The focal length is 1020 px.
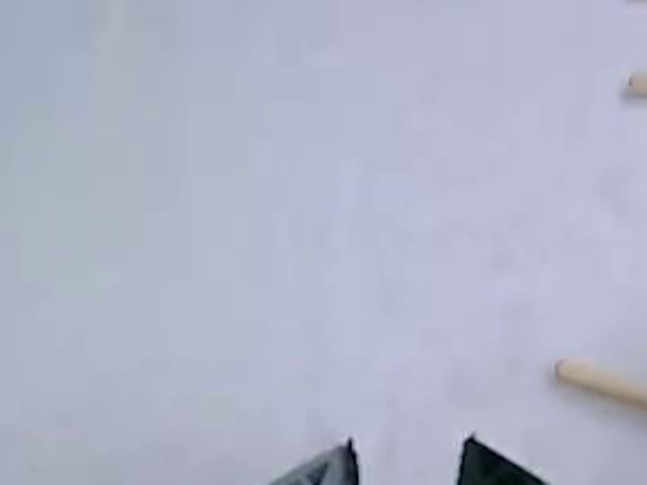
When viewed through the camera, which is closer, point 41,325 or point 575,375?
point 575,375

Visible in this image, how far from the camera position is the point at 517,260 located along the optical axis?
241 mm

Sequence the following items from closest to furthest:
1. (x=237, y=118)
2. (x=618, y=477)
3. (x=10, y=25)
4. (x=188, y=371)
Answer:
(x=618, y=477)
(x=188, y=371)
(x=237, y=118)
(x=10, y=25)

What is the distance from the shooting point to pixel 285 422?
237 millimetres

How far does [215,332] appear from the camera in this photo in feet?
0.852

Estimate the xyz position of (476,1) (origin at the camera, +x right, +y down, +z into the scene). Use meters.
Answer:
(0.045, -0.071, 0.299)

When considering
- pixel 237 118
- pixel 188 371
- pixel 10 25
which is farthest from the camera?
pixel 10 25

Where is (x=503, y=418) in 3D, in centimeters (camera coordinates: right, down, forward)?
(3.9, 3.8, 21.8)

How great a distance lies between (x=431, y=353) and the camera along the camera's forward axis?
0.234m

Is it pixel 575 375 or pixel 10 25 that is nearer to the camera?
pixel 575 375

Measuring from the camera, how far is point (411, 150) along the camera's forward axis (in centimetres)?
27.4

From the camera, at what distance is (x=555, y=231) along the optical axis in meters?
0.242

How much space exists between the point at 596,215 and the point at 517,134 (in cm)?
3.6

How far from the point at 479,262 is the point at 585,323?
3.2cm

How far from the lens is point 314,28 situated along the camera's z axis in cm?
31.7

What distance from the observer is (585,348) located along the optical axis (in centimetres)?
22.1

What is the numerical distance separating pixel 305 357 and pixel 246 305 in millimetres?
25

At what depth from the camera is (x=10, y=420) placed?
26.6 cm

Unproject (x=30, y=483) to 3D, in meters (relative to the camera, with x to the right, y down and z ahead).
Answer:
(-0.070, 0.058, 0.252)

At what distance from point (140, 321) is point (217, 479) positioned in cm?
5.5

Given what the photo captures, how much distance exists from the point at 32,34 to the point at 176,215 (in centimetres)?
11.5

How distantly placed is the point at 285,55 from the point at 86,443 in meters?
0.131
